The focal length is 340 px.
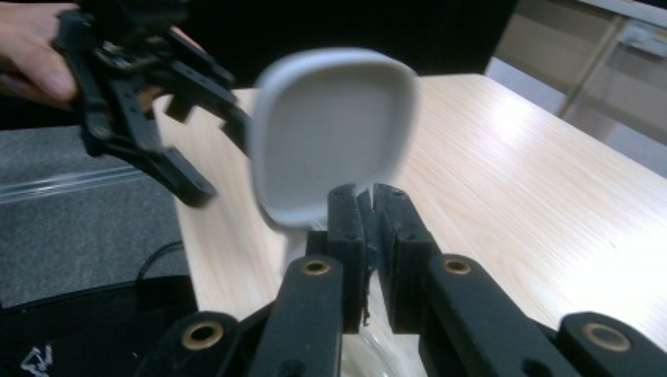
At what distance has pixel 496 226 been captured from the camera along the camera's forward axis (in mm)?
342

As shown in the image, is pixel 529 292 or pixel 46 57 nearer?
pixel 46 57

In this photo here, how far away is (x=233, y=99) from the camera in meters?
0.25

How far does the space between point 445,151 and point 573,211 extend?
15.6 centimetres

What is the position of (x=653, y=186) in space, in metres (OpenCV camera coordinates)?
(0.425, -0.003, 0.450)

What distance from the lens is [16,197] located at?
108.1cm

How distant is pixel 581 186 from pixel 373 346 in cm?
35.9

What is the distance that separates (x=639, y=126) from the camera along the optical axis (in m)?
1.35

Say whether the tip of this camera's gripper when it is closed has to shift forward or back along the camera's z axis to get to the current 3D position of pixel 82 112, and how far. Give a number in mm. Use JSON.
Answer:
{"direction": "forward", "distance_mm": 75}

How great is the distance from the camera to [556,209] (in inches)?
14.88

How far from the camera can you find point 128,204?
112.4 cm

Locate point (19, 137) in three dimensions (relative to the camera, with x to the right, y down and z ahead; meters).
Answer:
(-1.190, -0.193, 1.291)

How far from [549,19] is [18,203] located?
2081 mm

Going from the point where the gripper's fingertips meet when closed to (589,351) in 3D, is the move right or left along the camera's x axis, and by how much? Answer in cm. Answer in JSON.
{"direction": "right", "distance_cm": 2.9}

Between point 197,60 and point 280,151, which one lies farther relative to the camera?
point 197,60

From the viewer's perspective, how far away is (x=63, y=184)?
3.768ft

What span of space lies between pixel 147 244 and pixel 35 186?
0.48 meters

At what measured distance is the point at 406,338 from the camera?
238 millimetres

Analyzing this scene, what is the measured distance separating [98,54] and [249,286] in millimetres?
177

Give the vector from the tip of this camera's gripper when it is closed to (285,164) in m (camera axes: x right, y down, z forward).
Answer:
(-0.032, -0.018, 0.054)

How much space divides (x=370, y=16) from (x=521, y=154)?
782 millimetres

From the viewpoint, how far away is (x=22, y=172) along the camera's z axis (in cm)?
116.5

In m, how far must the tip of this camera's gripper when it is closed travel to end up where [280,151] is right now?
0.07

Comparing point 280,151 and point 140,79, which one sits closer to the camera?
point 280,151

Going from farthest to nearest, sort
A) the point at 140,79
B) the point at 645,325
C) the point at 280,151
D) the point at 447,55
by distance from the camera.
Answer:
the point at 447,55, the point at 645,325, the point at 140,79, the point at 280,151

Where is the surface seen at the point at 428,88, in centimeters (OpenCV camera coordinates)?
(16.5, -17.1, 58.6)

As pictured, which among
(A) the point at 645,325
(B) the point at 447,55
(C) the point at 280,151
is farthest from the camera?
(B) the point at 447,55
